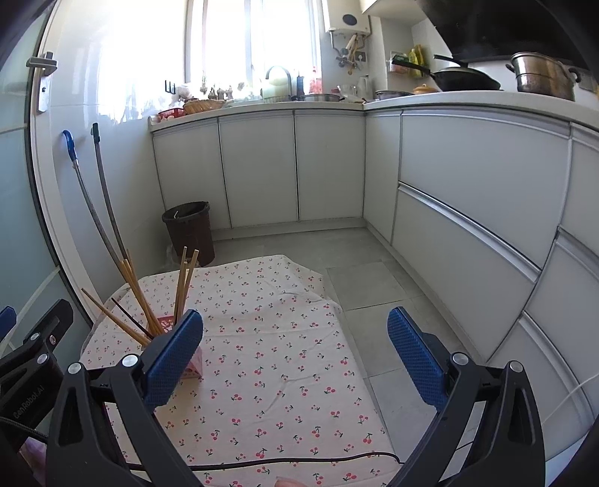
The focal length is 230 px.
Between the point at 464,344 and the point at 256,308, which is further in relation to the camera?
the point at 464,344

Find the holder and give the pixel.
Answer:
[195, 365]

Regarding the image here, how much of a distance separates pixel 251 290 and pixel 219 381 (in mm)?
249

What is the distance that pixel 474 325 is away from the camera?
0.511 meters

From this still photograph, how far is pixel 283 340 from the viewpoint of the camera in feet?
1.382

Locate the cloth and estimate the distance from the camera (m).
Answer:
[270,360], 0.381 m

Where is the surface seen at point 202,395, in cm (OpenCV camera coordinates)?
(-15.7, 24.8, 30.9)

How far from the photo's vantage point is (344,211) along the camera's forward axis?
1.378m

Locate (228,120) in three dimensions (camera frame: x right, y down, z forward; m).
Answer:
(-0.352, -0.667, 1.040)

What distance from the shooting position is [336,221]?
55.46 inches

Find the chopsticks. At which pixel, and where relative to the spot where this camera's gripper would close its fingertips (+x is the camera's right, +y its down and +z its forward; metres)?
(139,296), offset (-0.270, 0.047, 0.196)

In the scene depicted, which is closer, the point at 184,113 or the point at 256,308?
the point at 256,308

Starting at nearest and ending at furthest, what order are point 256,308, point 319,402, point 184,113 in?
point 319,402, point 256,308, point 184,113

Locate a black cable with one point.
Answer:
[262,462]

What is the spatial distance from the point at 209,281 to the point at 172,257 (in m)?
0.602

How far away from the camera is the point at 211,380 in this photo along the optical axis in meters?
0.336

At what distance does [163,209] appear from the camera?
1188mm

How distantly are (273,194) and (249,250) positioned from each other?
1.127ft

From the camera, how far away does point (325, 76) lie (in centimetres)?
139.8

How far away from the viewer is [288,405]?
299 mm

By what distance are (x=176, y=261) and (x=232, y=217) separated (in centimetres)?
42.6
